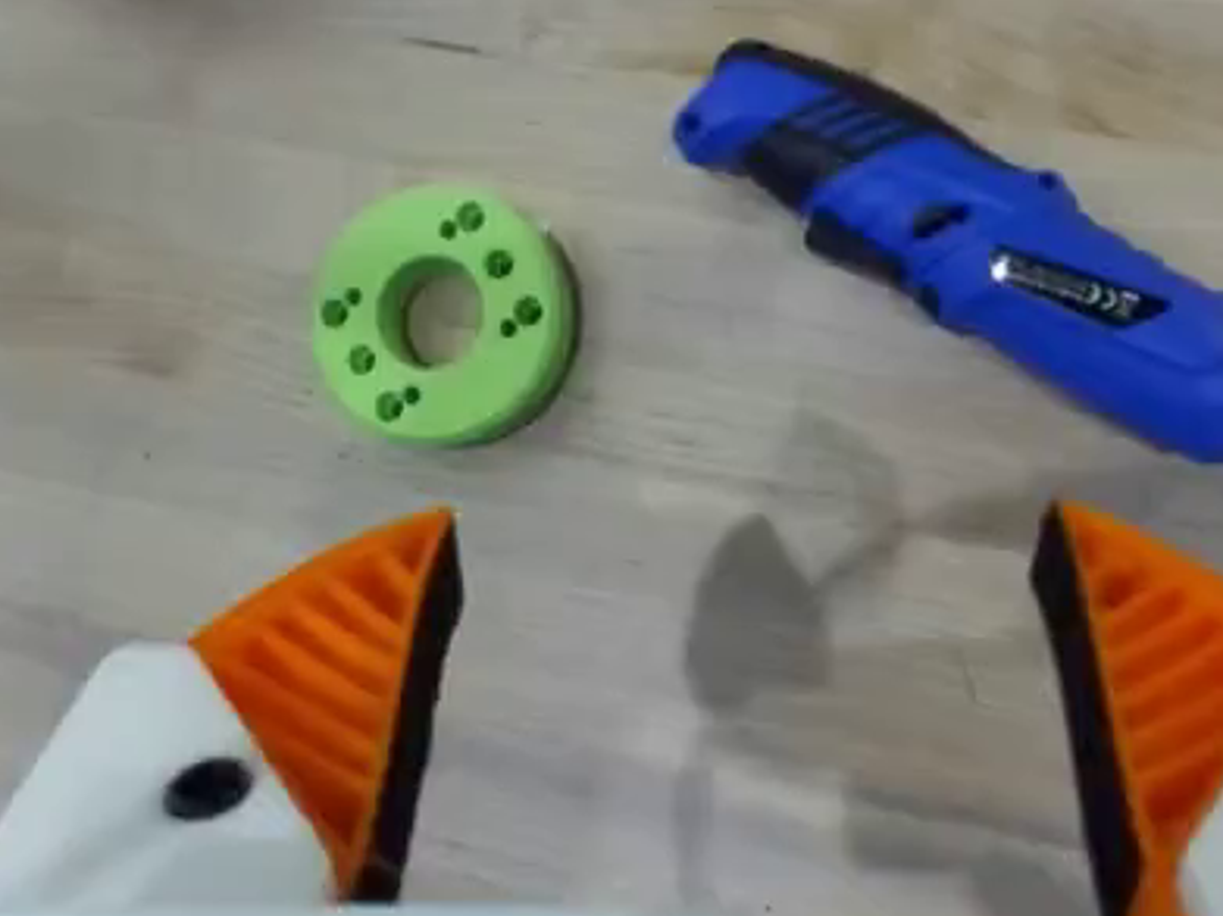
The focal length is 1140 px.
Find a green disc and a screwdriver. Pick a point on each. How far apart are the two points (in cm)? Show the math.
Green disc: pixel (442, 311), depth ≈ 40.2 cm
Screwdriver: pixel (996, 245), depth ≈ 33.2 cm
Offset across the image ≈ 17.8 cm
Depth offset = 40.2 - 33.2 = 7.0 cm
Total distance = √(offset across the image² + depth offset²) = √(17.8² + 7.0²) = 19.1 cm
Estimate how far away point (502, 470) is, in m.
0.397
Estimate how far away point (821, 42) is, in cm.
38.7
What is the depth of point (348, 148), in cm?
41.4
